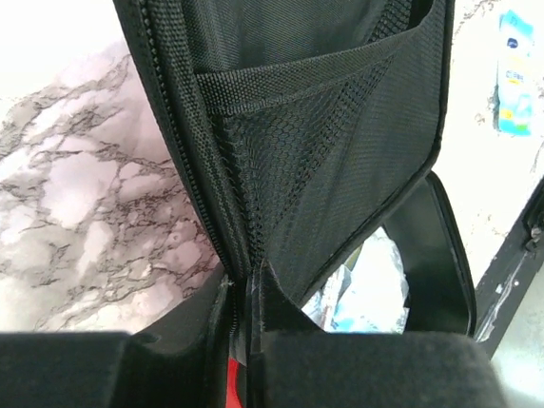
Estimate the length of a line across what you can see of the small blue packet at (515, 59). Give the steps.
Physical span ≈ 18.3 cm
Edges: (515, 12), (515, 134)
Apparent span = 134 - 12 = 122 px
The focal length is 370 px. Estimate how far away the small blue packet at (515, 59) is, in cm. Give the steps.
Distance from the camera = focal length * physical span / apparent span = 370 * 18.3 / 122 = 55.5 cm
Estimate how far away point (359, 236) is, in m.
0.234
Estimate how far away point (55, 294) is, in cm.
26.0
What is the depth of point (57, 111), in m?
0.253
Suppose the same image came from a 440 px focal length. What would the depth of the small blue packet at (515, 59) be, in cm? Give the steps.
Distance from the camera = focal length * physical span / apparent span = 440 * 18.3 / 122 = 66.0 cm
